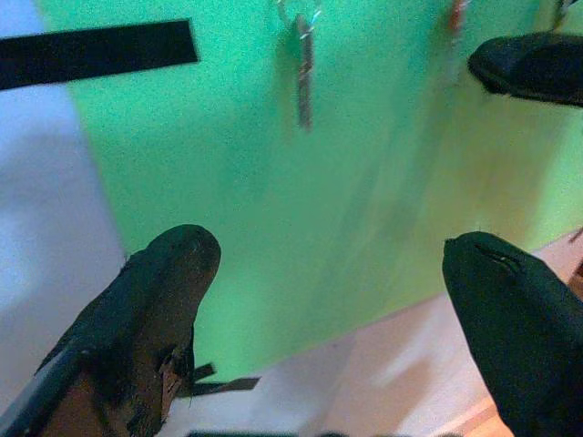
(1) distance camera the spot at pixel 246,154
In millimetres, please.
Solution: about 193 millimetres
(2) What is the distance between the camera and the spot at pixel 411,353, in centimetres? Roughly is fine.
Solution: about 47 centimetres
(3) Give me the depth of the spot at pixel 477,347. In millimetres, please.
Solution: about 80 millimetres
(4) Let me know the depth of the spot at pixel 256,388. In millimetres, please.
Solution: about 336 millimetres
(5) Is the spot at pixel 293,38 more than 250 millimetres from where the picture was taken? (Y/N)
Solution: N
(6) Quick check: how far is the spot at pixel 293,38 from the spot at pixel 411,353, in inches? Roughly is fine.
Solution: about 16 inches
